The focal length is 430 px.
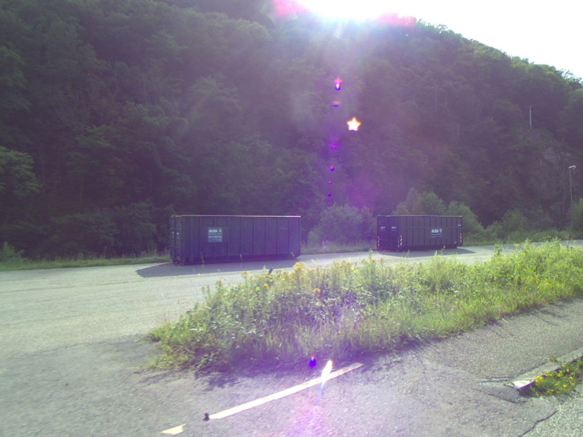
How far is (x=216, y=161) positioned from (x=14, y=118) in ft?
101

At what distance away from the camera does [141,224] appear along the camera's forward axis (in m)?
64.2

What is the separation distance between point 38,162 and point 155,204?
1808 cm

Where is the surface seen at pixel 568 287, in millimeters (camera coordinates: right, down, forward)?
(5123, 1227, 7555)

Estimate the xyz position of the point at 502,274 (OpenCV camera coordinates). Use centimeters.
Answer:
(393, 100, 773)

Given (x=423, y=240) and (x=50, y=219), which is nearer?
(x=423, y=240)

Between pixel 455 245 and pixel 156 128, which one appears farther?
pixel 156 128

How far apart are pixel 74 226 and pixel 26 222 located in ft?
19.8

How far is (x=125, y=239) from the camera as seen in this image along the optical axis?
64016 millimetres

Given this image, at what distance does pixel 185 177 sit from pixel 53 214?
19716 mm

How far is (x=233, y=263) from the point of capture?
75.5 feet

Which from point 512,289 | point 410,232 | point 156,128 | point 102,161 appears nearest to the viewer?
point 512,289

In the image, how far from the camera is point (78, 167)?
65.6m

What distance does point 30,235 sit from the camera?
210ft

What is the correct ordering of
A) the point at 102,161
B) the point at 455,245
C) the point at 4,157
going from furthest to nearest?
the point at 102,161, the point at 4,157, the point at 455,245

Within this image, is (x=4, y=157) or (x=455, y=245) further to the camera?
(x=4, y=157)

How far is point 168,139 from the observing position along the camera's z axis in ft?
234

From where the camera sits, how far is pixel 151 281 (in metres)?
16.9

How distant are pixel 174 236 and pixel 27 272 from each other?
6.63 m

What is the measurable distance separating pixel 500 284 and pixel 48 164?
7708 cm

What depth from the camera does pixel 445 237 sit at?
32627 mm

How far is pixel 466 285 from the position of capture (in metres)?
7.19

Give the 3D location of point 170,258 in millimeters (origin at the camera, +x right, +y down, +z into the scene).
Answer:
(-6902, 2234, 25258)
